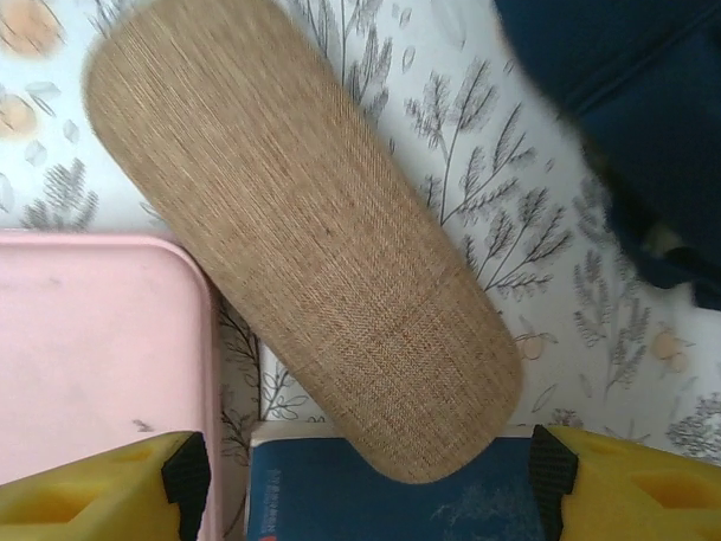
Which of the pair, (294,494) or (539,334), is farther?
(539,334)

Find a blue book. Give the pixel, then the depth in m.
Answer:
(372,519), 0.161 m

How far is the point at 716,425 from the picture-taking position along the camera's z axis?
0.20m

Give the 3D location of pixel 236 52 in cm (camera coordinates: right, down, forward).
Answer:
(-3.1, -5.4, 11.5)

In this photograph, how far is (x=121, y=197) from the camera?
0.14 metres

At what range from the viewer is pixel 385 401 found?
5.04 inches

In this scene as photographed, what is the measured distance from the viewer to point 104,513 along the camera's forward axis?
0.202 ft

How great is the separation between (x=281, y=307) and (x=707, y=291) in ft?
0.51

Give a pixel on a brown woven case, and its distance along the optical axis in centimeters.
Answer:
(301, 240), 12.0 centimeters

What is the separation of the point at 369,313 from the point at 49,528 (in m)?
0.08

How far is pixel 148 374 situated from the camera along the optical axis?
0.401 ft

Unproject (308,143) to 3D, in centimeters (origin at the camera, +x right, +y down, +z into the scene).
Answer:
(-1.3, -3.2, 11.9)

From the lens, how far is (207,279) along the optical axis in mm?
129

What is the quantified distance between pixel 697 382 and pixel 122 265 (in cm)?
22.5

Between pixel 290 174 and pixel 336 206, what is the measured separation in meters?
0.01

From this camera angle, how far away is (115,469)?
2.91 inches

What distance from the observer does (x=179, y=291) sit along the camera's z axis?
122 mm

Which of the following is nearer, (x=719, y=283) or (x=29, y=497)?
(x=29, y=497)

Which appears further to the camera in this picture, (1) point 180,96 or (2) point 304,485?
(2) point 304,485
